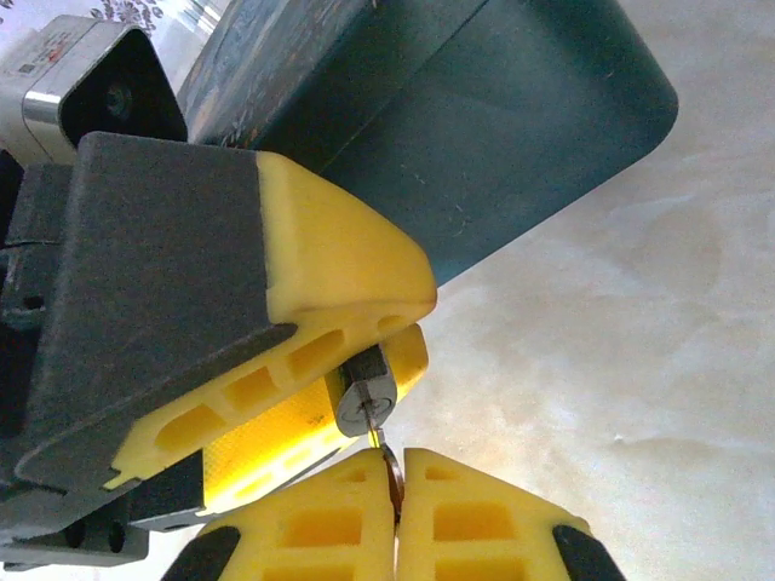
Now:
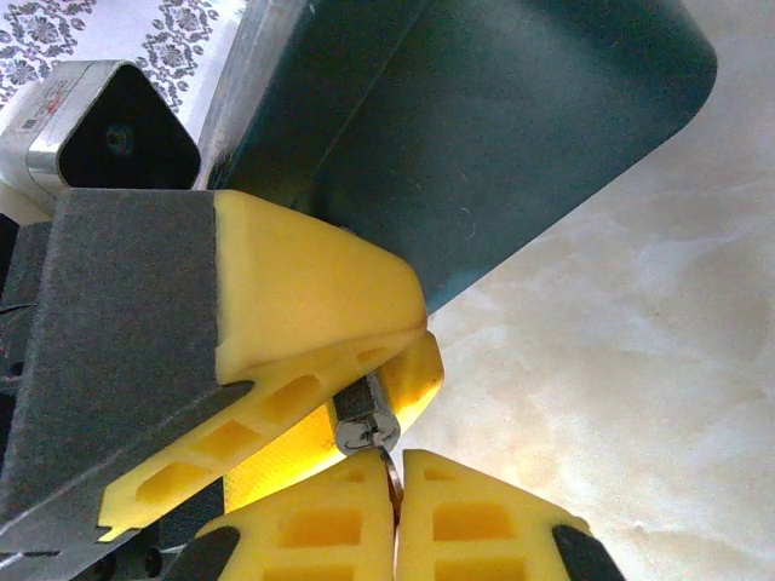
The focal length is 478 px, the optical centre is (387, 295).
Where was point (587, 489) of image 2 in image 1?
[571, 416]
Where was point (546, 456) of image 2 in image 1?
[531, 393]
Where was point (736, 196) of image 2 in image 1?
[688, 165]
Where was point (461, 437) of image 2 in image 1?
[446, 388]
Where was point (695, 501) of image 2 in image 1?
[667, 411]
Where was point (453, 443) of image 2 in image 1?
[437, 395]
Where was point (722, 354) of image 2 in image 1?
[683, 289]
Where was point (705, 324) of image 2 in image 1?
[668, 267]
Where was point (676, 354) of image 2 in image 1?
[645, 293]
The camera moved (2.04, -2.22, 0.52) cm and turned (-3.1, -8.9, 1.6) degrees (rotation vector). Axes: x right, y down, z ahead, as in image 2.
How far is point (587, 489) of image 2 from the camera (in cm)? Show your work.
Match in image 1: (571, 416)
Lens distortion: small
With the camera's turn undone = (571, 416) rotated by (3.1, 8.9, -1.6) degrees = (663, 390)
Shift in y = 390 - 489 = -99 px
Pixels from centre = 390 - 295 = 95 px
Depth = (focal length * move down - pixels from centre * move ahead) / shift = (478 * (-2.22) - 95 * 0.52) / (-99) = (-1061.16 - 49.4) / (-99) = -1110.56 / (-99) = 11.2 cm
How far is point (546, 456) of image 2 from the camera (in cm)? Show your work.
Match in image 1: (531, 393)
Lens distortion: small
With the camera's turn undone = (531, 393) rotated by (3.1, 8.9, -1.6) degrees = (617, 366)
Shift in y = 366 - 456 = -90 px
Pixels from centre = 366 - 295 = 71 px
Depth = (focal length * move down - pixels from centre * move ahead) / shift = (478 * (-2.22) - 71 * 0.52) / (-90) = (-1061.16 - 36.92) / (-90) = -1098.08 / (-90) = 12.2 cm
